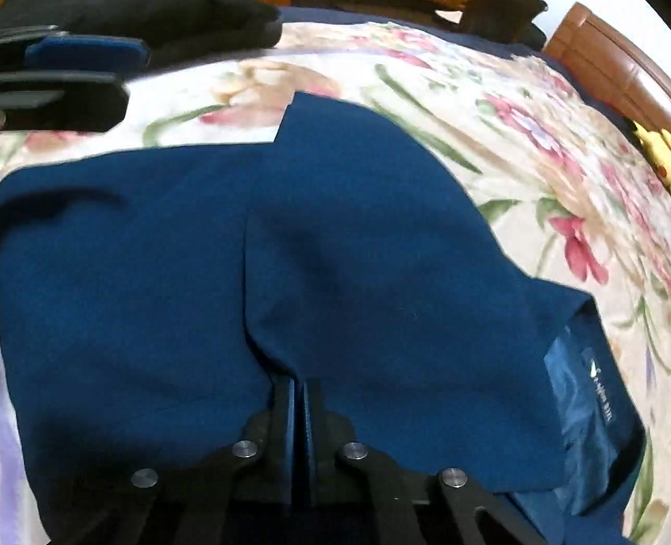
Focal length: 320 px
Tell me: the surface at (476, 409) or the surface at (429, 99), which is nearer the camera?
Answer:
surface at (476, 409)
what depth is the surface at (253, 322) at
In inches, please. Just the number.
Answer:
4.6
How far is the surface at (106, 255) from me, looking through this camera? In inches, please. Just the number.
Answer:
4.7
Which of the surface at (87, 314) or the surface at (154, 207) is the shorter distance from the camera?
Answer:
surface at (87, 314)
From where this photo was taken, how far away is the surface at (157, 379)? In inches, please. Just the number.
Answer:
3.9
Estimate the real-world distance between the surface at (154, 207) and the surface at (476, 409). In inches, please. Just the number.
Answer:
6.8
Find the distance between the surface at (253, 322) and the surface at (157, 379). In inches, please. Just the number.
Answer:
1.7
